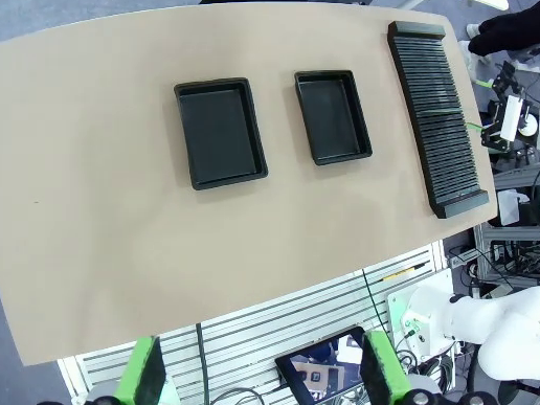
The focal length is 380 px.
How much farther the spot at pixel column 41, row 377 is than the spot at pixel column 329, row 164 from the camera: 19.2 inches.
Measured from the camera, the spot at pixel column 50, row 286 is 21.9 inches away.
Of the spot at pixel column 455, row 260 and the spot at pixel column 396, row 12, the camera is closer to the spot at pixel column 396, row 12.
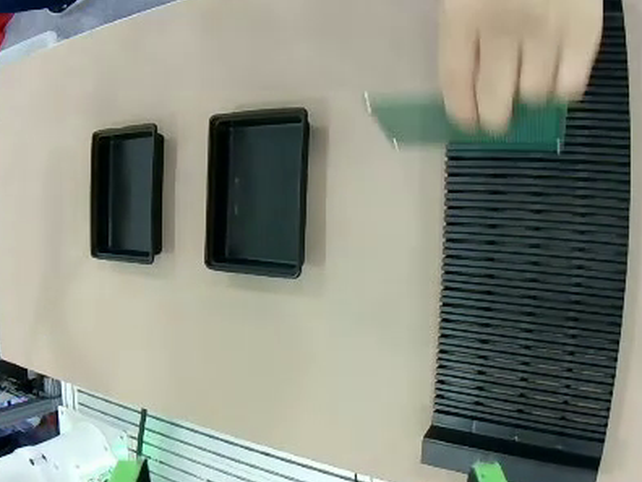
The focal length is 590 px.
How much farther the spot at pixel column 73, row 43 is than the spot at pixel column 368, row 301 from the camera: 10.1 inches.
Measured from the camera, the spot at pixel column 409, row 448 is 24.0 inches away.
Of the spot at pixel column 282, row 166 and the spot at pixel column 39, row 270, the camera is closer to the spot at pixel column 282, row 166.
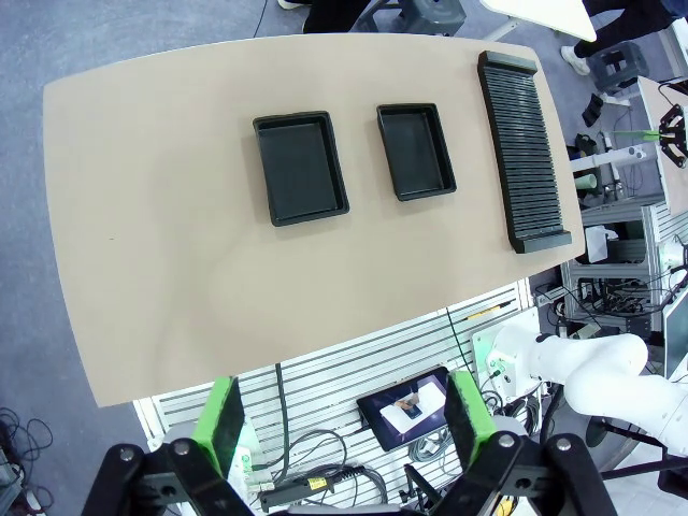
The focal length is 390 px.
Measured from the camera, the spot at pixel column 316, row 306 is 26.8 inches away.
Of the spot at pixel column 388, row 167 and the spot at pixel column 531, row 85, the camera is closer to the spot at pixel column 388, row 167.
